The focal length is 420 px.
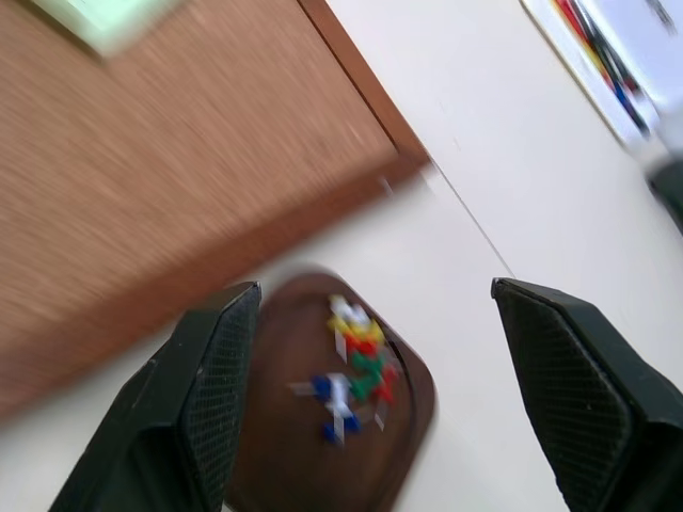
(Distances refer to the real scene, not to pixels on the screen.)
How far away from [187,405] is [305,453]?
98 millimetres

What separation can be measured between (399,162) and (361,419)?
0.426 feet

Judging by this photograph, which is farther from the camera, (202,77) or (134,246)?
(202,77)

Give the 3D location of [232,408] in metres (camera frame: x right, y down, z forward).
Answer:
(-0.020, 0.029, 0.078)

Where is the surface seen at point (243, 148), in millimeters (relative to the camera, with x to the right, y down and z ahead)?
(-39, -44, 175)

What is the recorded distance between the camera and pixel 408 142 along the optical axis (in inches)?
9.08

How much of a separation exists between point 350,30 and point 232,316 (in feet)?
0.765

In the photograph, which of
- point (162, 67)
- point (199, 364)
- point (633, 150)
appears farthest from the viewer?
point (633, 150)

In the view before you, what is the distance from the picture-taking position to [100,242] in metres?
0.133

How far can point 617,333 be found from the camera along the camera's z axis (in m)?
0.070

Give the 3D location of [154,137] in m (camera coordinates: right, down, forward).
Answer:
(-0.069, -0.044, 0.155)

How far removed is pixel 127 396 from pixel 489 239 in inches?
9.19

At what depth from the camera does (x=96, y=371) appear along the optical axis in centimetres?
12.2

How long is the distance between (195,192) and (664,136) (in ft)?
1.855

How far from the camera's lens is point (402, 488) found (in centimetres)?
16.7

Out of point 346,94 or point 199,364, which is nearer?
point 199,364

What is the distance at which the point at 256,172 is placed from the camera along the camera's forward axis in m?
0.174

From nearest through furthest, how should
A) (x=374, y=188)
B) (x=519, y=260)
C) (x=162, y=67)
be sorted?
(x=162, y=67) < (x=374, y=188) < (x=519, y=260)

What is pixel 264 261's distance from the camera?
0.163 metres

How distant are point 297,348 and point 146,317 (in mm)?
54

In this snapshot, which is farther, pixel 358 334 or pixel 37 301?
pixel 358 334

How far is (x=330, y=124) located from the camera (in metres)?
0.206

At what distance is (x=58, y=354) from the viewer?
117 millimetres
